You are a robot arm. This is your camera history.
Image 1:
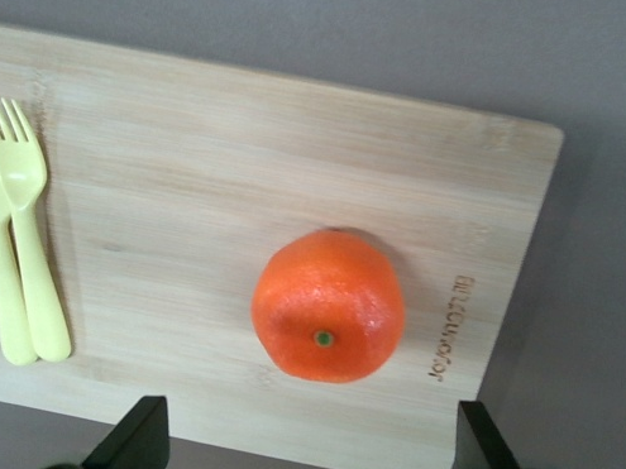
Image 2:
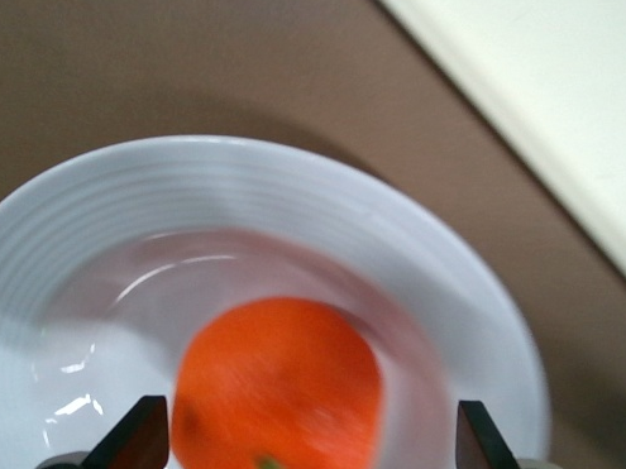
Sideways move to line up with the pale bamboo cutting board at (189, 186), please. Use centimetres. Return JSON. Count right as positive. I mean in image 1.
{"right_cm": -7.1}
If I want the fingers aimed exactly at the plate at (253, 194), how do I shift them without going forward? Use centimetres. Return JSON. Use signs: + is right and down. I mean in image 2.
{"right_cm": -1.7, "down_cm": -7.8}
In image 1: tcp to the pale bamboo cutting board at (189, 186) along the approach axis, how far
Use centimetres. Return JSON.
{"answer_cm": 10.1}
